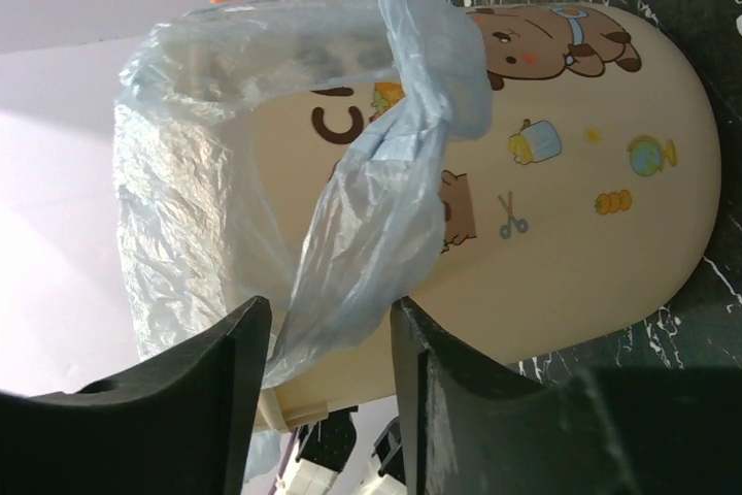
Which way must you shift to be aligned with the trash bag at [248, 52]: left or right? left
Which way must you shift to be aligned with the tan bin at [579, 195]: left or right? right
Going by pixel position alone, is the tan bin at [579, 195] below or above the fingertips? above
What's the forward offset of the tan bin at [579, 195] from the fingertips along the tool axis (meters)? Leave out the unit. 0.055
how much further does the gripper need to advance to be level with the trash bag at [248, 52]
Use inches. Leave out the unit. 3.7
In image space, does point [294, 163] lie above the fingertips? yes
